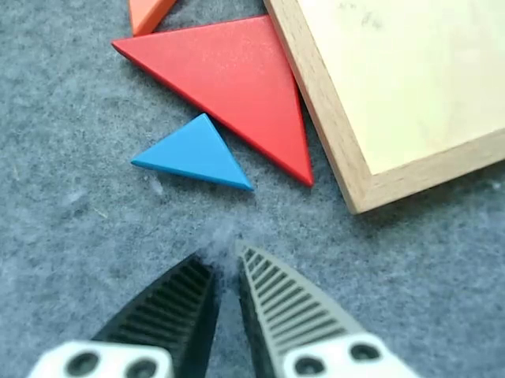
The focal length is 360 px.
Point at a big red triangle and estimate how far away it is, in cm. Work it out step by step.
Location: (237, 79)
Endpoints: (210, 116), (273, 28)
Apparent size = sqrt((273 - 210)^2 + (116 - 28)^2) = 108 px
Actual size: about 4.1 cm
Distance = focal length * actual size / apparent size = 360 * 4.1 / 108 = 13.7 cm
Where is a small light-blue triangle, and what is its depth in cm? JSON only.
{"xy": [193, 153], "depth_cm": 13.2}
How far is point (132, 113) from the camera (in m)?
0.146
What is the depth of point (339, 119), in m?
0.129
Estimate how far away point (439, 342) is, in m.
0.125
